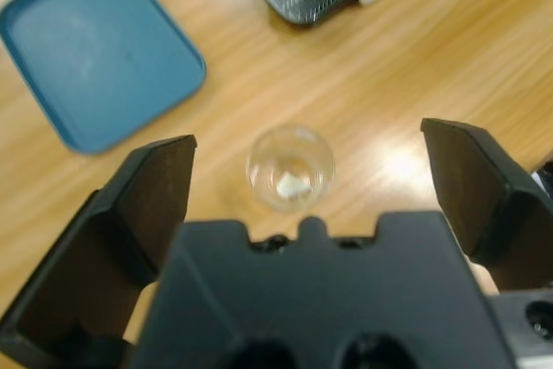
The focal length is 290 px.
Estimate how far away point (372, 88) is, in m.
0.338
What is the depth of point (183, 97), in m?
0.318
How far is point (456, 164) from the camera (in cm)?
9.6
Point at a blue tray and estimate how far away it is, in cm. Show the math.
Pixel: (104, 59)
Edge pixels: (32, 93), (161, 8)
Apparent size = sqrt((161 - 32)^2 + (93 - 8)^2) = 154 px
Physical size ≈ 16.9 cm
Distance = focal length * physical size / apparent size = 290 * 16.9 / 154 = 31.8 cm
